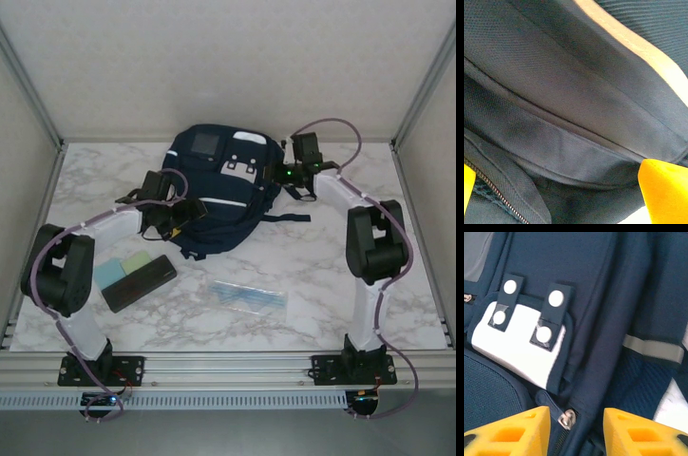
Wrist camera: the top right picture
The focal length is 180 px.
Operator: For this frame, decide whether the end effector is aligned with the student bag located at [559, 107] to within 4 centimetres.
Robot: yep
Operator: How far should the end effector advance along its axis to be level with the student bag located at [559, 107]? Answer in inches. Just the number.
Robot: 0.6
